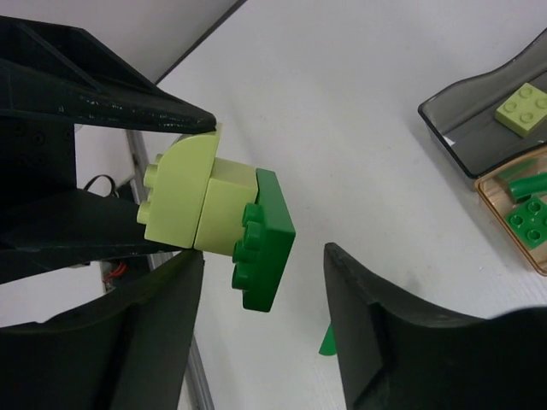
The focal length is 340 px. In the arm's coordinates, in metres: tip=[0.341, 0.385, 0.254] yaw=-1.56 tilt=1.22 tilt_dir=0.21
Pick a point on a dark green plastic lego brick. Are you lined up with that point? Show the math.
Dark green plastic lego brick: at (261, 254)
Going straight down, the gripper lands at: (263, 251)
Offset right in the picture ≈ 0.018 m
Offset up in the picture ≈ -0.007 m
Picture right, in the arm's axes = (cos(yaw), sin(yaw)) = (cos(-1.56), sin(-1.56)) = (0.011, -1.000)
Picture up, in the arm's axes = (-sin(yaw), cos(yaw)) = (1.000, 0.011)
Move = offset right · picture right + offset up · picture up = 0.018 · (0.011, -1.000) + (-0.007) · (1.000, 0.011) = (-0.007, -0.018) m
New position = tip + move = (0.341, 0.385) + (-0.007, -0.018) = (0.334, 0.367) m
Distance to move = √((-0.007)² + (-0.018)²) = 0.019 m
Lined up (within 0.02 m)? 0.019 < 0.02, so yes
